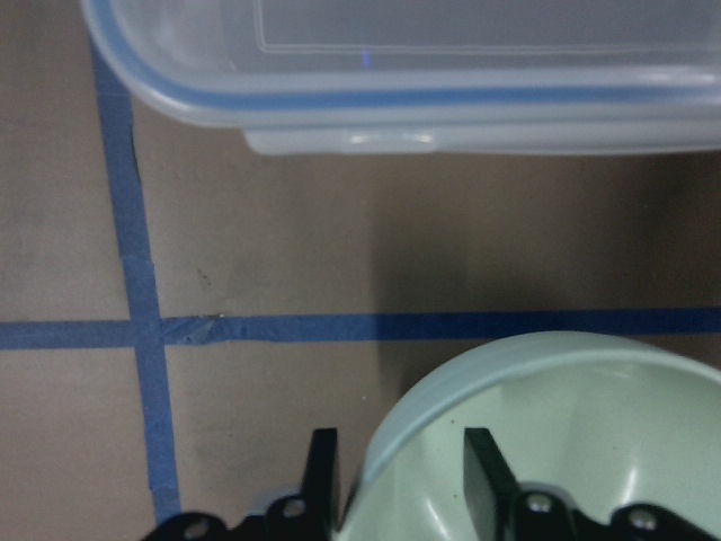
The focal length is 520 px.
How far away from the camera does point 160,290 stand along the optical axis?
0.576ft

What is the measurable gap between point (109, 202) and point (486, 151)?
121 millimetres

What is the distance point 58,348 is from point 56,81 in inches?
3.46

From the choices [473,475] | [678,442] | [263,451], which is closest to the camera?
[473,475]

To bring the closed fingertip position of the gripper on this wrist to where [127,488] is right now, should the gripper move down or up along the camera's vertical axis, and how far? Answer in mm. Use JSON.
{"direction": "down", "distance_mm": 24}

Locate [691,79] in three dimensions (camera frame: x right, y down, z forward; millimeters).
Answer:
(55, -32, 87)

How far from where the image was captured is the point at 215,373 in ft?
0.61

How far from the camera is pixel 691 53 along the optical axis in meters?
0.16

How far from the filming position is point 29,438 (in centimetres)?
18.9

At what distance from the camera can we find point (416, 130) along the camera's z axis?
0.09 m

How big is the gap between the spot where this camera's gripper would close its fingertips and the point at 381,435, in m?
0.01

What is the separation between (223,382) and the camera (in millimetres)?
186

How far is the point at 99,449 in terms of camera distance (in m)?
0.19

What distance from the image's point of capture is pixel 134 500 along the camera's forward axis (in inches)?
7.81

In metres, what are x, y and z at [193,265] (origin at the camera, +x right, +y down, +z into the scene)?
(-0.056, -0.002, 0.174)

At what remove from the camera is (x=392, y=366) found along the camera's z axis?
0.613ft

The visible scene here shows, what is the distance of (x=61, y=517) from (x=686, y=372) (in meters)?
0.23

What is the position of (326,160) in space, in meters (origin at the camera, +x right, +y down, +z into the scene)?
(-0.011, -0.035, 0.166)

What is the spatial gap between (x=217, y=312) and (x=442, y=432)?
8.7 centimetres

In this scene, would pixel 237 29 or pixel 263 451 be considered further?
pixel 263 451

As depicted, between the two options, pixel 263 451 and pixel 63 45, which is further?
pixel 263 451

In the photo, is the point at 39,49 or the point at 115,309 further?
the point at 115,309

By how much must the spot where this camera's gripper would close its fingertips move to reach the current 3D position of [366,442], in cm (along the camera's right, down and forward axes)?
(-1.0, 0.6, 3.5)

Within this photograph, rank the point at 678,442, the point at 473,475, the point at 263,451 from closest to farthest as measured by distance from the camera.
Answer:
the point at 473,475 < the point at 678,442 < the point at 263,451

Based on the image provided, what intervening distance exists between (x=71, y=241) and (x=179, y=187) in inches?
1.59

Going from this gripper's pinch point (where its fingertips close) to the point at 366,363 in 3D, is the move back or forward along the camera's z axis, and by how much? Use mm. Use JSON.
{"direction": "forward", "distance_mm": 26}

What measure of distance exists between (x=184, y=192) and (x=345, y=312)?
6.6 centimetres
